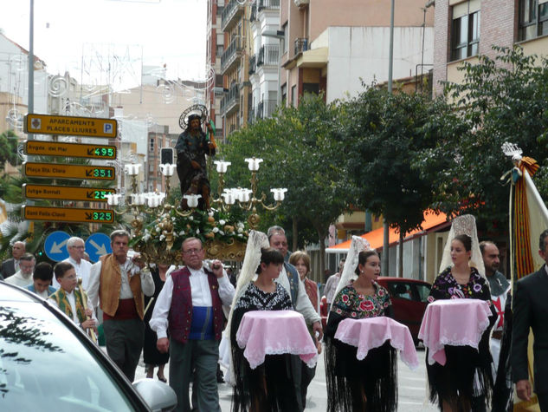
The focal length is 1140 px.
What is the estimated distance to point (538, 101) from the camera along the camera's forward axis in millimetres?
22469

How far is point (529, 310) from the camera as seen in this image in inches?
283

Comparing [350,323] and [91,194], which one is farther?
[91,194]

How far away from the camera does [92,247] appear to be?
19469 mm

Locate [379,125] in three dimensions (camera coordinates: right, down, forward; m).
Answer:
(2.98, -2.27, 32.03)

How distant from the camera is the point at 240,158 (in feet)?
179

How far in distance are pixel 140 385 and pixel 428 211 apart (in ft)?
93.6

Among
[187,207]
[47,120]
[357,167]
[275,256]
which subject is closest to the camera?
[275,256]

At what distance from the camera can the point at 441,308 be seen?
9859mm

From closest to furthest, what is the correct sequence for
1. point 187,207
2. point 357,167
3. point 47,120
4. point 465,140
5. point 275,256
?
1. point 275,256
2. point 187,207
3. point 47,120
4. point 465,140
5. point 357,167

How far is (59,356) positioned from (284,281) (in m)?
6.14

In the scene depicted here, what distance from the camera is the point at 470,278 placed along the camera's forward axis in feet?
33.0

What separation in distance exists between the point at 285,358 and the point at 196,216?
5912mm

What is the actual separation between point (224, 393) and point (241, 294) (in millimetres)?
4519

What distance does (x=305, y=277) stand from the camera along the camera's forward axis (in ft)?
41.3

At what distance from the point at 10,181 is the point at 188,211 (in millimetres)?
13694

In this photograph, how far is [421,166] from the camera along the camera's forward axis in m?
26.6

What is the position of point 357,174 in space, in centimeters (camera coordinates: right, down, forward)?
(234, -88, 3206)

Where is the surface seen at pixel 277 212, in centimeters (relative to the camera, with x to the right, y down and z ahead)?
(15, 29, 4825)

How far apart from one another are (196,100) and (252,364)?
10394 mm

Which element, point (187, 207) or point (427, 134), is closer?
point (187, 207)

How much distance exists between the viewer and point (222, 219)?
50.4ft

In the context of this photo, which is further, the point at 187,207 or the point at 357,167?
the point at 357,167
